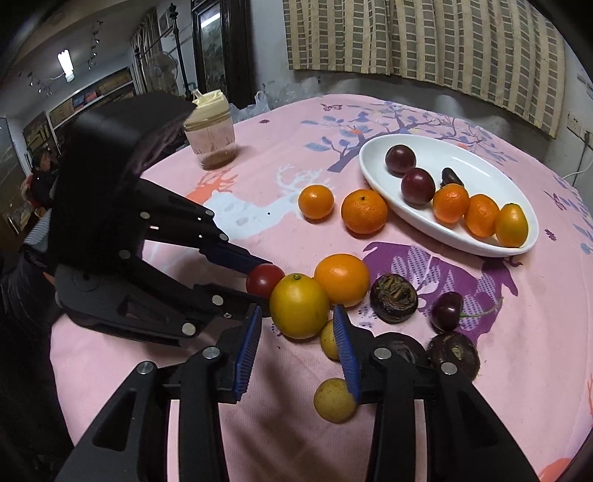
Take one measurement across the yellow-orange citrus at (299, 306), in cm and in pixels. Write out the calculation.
Physical size ≈ 3.9 cm
Endpoints: (294, 338), (305, 275)
Size in the image = √((305 - 294)² + (338 - 275)²) = 64 px
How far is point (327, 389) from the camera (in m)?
0.108
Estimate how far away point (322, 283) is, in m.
0.150
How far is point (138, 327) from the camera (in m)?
0.085
